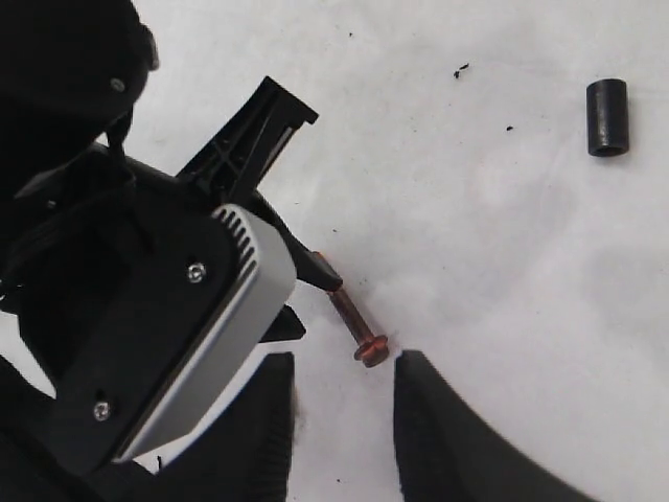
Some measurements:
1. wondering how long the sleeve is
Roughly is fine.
About 3 centimetres
